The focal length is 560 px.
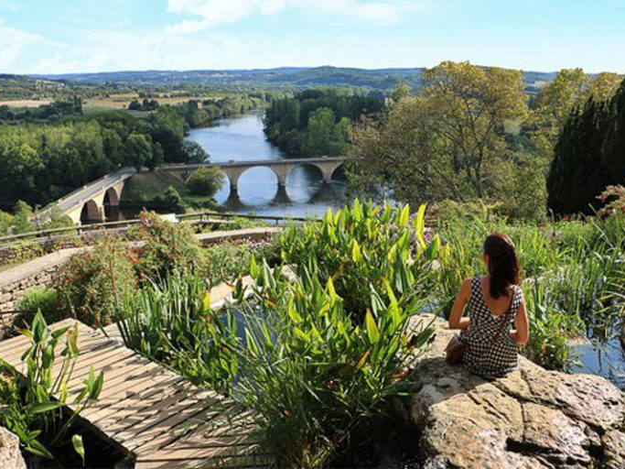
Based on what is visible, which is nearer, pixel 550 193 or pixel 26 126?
pixel 550 193

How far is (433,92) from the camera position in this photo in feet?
61.4

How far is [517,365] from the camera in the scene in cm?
301

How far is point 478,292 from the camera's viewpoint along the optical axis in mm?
2989

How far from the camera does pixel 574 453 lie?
2.35 meters

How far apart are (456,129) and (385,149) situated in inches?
107

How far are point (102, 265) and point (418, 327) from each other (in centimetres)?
352

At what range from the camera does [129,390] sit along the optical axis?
11.5ft

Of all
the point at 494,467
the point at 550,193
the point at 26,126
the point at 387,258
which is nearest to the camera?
the point at 494,467

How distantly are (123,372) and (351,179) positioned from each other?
50.2 feet

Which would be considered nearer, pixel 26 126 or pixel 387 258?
pixel 387 258

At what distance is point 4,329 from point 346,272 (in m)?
6.20

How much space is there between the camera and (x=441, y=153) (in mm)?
19370

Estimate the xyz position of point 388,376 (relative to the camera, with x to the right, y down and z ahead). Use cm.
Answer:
(39, 73, 289)

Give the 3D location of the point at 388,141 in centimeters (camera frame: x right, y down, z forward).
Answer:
(251, -308, 1856)

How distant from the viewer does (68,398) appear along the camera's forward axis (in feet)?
11.2

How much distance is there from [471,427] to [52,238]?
44.3ft

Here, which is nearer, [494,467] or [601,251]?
[494,467]

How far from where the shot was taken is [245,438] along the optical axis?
2.91 meters

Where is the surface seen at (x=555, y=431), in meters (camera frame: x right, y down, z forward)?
(1.06, 0.86, 2.45)

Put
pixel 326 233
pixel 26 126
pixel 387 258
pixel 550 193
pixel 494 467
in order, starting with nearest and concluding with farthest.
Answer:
pixel 494 467
pixel 387 258
pixel 326 233
pixel 550 193
pixel 26 126

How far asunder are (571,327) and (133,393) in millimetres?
2992

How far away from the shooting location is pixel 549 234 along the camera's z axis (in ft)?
18.2
